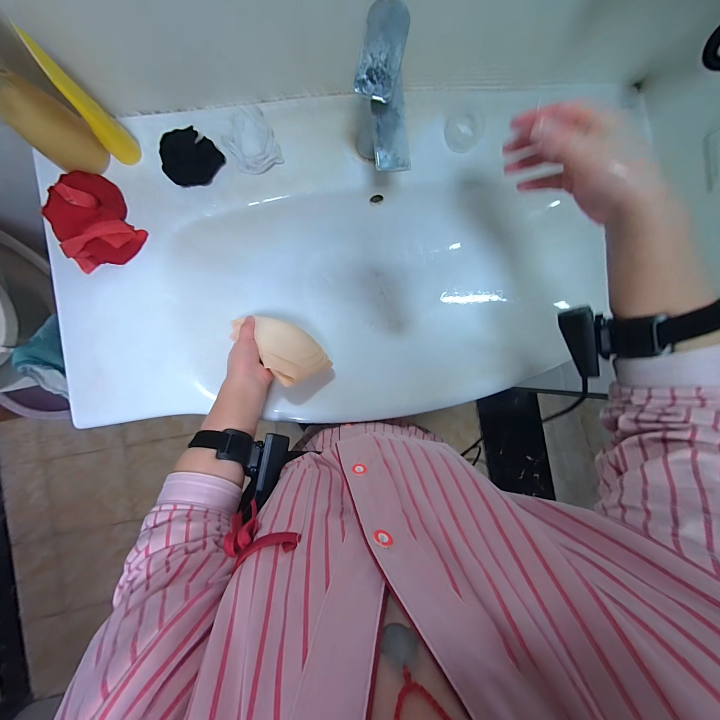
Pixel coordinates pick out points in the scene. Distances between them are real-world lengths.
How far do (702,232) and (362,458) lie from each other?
0.69 m

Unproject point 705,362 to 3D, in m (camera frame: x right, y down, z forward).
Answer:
(0.272, 0.002, 0.239)

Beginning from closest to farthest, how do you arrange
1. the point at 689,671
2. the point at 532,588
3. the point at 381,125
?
1. the point at 689,671
2. the point at 532,588
3. the point at 381,125

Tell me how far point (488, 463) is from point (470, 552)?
4.308ft

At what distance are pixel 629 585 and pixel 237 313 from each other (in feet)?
1.80

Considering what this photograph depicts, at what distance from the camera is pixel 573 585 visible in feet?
0.54

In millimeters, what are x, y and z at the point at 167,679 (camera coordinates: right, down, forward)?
(-106, 177, 168)

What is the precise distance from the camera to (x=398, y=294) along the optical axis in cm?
63.8

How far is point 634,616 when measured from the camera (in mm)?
158

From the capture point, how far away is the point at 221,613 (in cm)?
19.1

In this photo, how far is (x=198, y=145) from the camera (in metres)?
0.44

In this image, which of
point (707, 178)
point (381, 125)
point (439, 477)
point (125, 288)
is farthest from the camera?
point (707, 178)

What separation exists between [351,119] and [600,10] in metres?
0.37

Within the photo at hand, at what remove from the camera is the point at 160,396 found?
0.45 m

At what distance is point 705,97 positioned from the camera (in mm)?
466

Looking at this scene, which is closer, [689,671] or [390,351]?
[689,671]

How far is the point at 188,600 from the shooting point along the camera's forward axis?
200 mm

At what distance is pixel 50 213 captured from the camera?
413 mm

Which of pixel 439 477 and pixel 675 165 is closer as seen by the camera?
pixel 439 477

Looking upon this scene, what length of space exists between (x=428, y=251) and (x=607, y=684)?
631 millimetres

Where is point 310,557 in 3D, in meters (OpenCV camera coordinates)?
(-0.035, 0.137, 0.212)

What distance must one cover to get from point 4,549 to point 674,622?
2.08 m

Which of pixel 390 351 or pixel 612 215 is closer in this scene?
pixel 612 215
